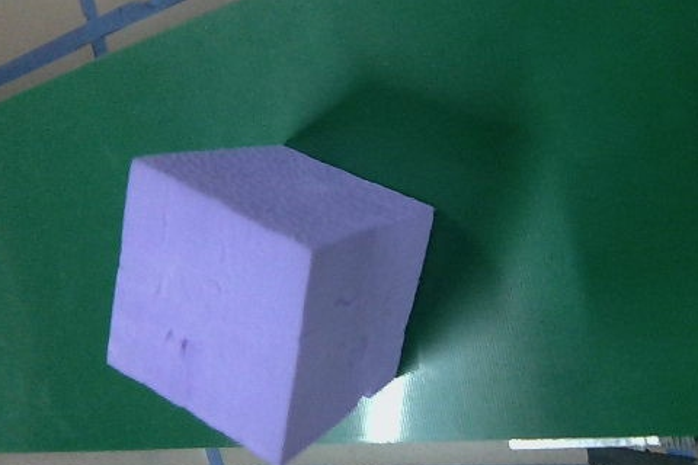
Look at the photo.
camera-to-block distance (millimeters)	149
the block_width (millimeters)	81
